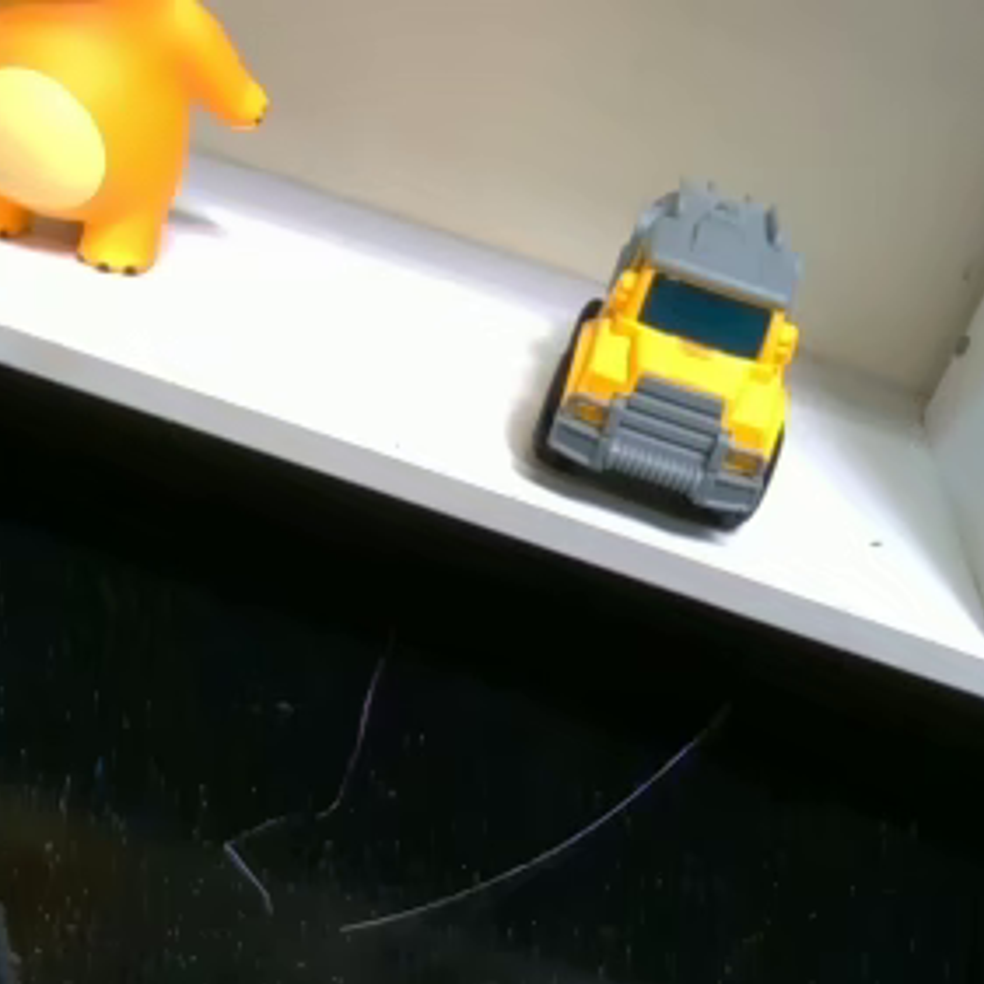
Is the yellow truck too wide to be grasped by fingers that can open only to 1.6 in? Yes
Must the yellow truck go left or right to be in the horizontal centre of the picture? Left
